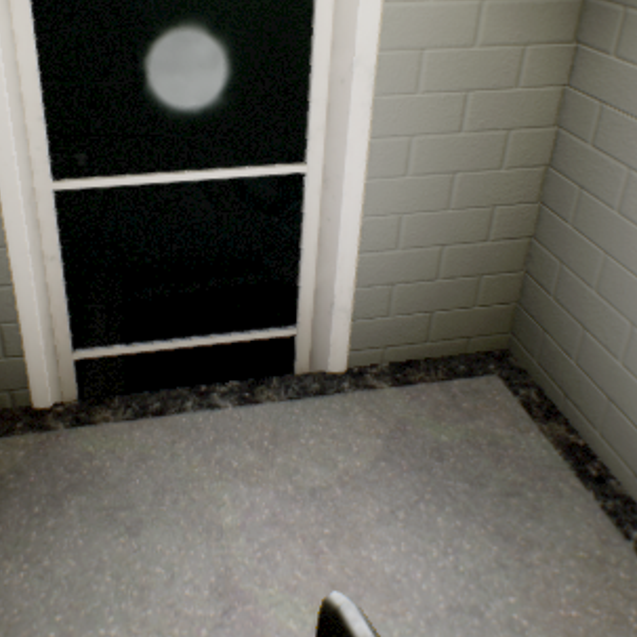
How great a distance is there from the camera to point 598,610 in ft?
7.77

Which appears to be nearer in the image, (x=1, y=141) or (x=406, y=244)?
(x=1, y=141)

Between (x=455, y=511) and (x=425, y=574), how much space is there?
278 mm

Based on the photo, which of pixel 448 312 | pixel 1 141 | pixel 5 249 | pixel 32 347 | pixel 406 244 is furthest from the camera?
pixel 448 312

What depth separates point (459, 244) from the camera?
2.90 meters

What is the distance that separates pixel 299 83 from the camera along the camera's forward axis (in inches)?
96.6

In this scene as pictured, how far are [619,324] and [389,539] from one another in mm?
1093

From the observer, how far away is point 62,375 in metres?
2.92

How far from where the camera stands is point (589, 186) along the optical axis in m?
2.58

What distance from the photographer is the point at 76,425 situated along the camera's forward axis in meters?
2.71

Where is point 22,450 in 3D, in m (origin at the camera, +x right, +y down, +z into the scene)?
(-1.13, 0.49, 2.58)

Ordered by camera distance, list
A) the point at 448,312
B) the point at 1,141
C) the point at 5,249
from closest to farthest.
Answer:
the point at 1,141, the point at 5,249, the point at 448,312

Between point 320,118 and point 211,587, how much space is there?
1644 mm

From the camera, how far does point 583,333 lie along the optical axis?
9.15ft

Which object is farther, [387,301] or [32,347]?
[387,301]

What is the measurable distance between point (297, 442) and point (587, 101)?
1.67 meters

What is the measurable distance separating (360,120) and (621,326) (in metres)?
1.16

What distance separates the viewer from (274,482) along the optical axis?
8.53ft

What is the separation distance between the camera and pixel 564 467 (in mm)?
2799

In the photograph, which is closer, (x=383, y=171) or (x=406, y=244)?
(x=383, y=171)

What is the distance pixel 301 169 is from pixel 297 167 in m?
0.02

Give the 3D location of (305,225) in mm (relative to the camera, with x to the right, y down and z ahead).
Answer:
(-59, -399, 2815)

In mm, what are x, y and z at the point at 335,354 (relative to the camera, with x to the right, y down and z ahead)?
(57, 128, 3033)
